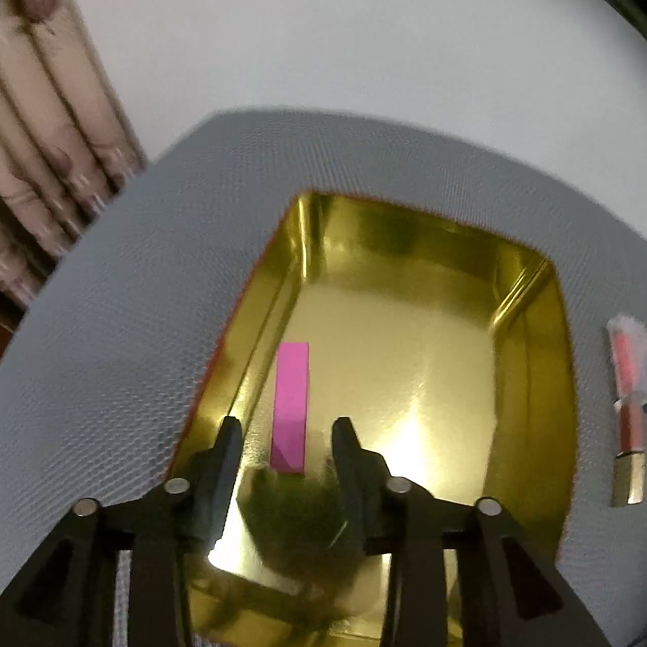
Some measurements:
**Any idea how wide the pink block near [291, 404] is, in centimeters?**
1.7

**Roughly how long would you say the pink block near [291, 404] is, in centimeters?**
6.7

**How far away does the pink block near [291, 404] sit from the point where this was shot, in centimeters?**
15.4

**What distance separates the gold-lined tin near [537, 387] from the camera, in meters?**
0.140

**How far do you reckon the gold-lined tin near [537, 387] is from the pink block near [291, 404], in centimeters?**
14.8

